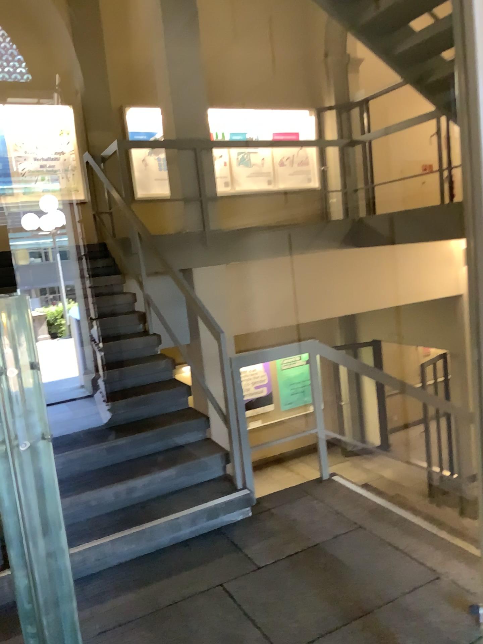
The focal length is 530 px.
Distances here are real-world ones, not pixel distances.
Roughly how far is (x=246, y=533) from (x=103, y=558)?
0.79m

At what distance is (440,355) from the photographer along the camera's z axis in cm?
254

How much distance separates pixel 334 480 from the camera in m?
3.46

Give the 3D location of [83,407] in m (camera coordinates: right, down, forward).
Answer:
(-1.08, 0.64, 3.66)

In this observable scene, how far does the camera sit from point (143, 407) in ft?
11.9

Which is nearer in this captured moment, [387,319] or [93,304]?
[387,319]

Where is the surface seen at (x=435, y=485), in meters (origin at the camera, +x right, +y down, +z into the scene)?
(0.98, 0.86, 2.69)

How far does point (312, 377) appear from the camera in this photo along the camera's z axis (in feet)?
11.2

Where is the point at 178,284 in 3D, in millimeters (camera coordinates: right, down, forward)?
(-412, -204, 3555)

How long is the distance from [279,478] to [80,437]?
1.34 m

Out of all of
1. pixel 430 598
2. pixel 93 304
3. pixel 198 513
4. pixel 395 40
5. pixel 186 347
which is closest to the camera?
pixel 430 598

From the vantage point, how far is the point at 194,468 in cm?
338

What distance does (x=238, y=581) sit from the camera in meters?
2.57

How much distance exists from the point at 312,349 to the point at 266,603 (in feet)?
4.83

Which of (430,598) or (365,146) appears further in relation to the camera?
(365,146)

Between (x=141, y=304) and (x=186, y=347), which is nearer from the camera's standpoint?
(x=186, y=347)

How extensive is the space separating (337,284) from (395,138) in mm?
845

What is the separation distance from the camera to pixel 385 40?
8.56 feet

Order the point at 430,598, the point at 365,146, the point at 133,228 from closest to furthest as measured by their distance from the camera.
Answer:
the point at 430,598 → the point at 365,146 → the point at 133,228

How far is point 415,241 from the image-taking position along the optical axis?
2.64 metres

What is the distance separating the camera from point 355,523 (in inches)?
118

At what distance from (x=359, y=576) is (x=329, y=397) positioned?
1140 millimetres

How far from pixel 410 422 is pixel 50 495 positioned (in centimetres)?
225
